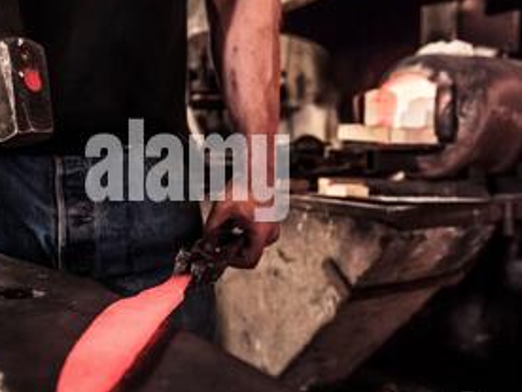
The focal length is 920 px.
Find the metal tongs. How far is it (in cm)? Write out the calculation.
Pixel: (210, 256)
Edge pixels: (173, 273), (243, 230)
Apparent span = √((243 - 173)² + (273 - 230)²) = 82 px
True span ≈ 10.3 cm
Distance = focal length · true span / apparent span = 920 · 10.3 / 82 = 115.6 cm
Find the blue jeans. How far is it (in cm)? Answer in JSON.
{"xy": [29, 233], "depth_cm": 119.9}
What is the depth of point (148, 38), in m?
1.27
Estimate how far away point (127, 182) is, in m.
1.24
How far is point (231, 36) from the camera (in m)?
1.45
